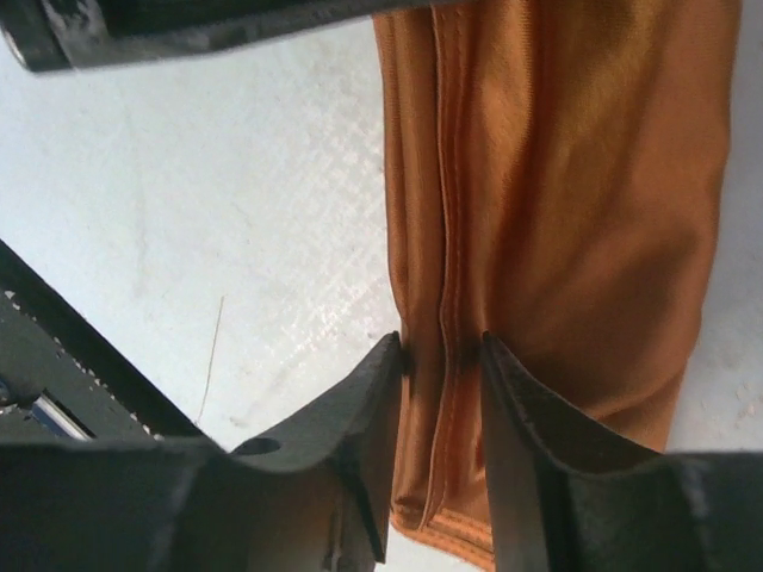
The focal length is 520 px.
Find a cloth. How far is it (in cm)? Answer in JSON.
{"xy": [558, 95], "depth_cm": 11.8}
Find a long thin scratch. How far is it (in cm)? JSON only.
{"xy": [224, 294], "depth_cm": 18.8}
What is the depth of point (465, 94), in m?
0.12
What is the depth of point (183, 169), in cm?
17.0
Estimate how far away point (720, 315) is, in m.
0.13
